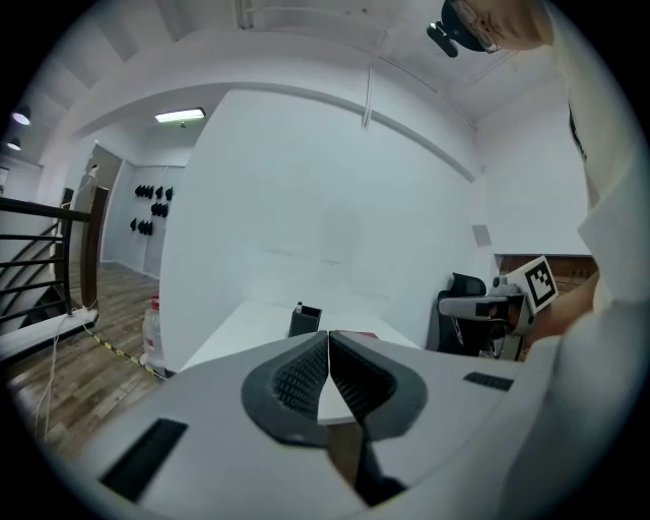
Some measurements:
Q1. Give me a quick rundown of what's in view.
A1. It's a fisheye view of a white room with a white table against the wall and gripper jaws with dark textured pads in front. On the left there's a dark railing, a wood-look floor and black items hanging on a far wall. On the right, part of a person is visible near a black chair and a device with a black-and-white square marker.

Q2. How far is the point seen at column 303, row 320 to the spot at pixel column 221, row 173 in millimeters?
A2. 860 mm.

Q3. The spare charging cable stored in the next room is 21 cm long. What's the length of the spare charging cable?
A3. 21 cm

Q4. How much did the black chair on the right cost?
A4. Can't tell the chair's price from a photo.

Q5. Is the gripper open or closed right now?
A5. It looks closed or very nearly so, with the pads meeting at their far ends.

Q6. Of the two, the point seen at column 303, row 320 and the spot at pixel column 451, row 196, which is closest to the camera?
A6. The point seen at column 303, row 320.

